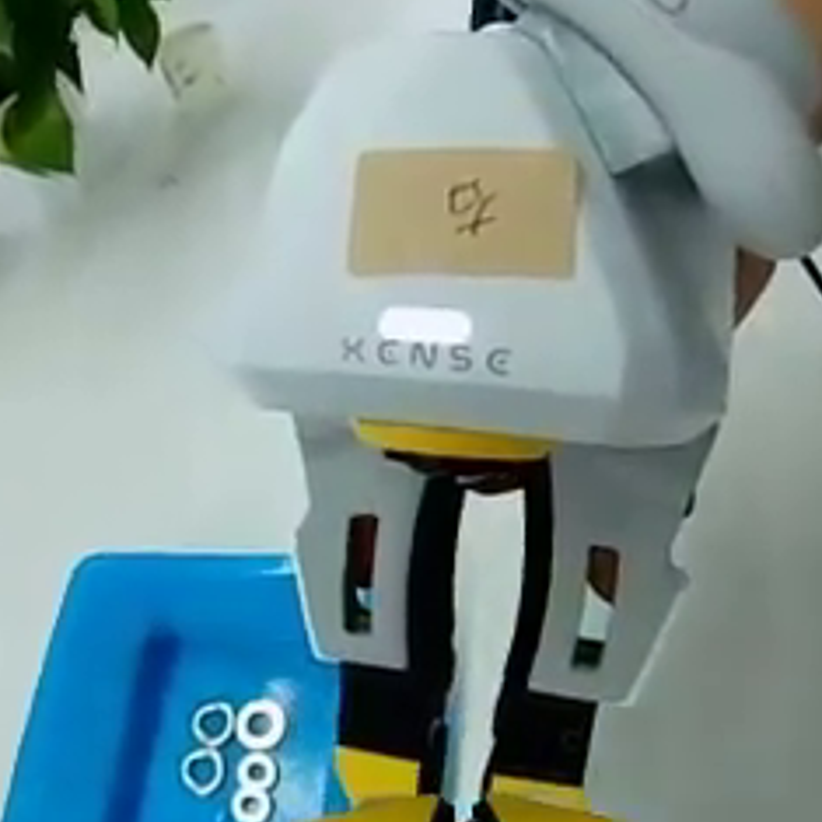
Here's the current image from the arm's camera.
distance camera the tan sticker near (438, 208)
Measure in cm. Number only. -> 7.7
Figure out the length of the tan sticker near (438, 208). Measure in cm. Number only. -> 2.4
